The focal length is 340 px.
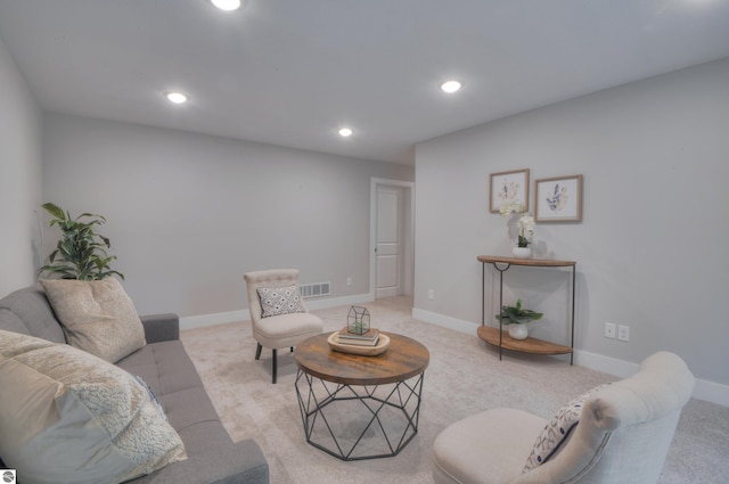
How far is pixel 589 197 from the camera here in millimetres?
2988

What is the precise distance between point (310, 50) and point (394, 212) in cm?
410

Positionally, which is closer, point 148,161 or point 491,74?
point 491,74

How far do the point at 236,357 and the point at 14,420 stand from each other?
2.58 metres

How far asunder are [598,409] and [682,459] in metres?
1.83

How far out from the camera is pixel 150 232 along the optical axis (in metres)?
3.92

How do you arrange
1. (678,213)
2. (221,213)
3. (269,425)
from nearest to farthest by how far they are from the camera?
(269,425) < (678,213) < (221,213)

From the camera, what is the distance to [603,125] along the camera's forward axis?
2.89 m

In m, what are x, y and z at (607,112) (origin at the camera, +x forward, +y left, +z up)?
(2.87, -2.07, 1.10)

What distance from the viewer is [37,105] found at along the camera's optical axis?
10.4 feet

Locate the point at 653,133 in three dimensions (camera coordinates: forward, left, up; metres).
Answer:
(2.65, -2.27, 0.85)

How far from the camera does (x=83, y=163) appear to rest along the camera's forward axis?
3.57 metres

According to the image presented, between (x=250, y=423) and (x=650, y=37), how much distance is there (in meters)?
3.46

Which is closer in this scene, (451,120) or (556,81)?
(556,81)

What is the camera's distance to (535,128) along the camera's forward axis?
3.33 meters

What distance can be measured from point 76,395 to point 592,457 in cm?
117

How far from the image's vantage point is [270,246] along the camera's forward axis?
15.6 feet

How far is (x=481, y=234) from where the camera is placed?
12.6 ft

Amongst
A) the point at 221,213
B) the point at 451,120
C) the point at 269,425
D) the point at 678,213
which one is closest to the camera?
the point at 269,425

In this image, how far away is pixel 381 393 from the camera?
2492mm

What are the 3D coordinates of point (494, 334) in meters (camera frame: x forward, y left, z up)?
(3.42, -1.32, -0.94)

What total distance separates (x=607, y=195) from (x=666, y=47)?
111 centimetres

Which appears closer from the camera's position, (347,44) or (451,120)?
(347,44)
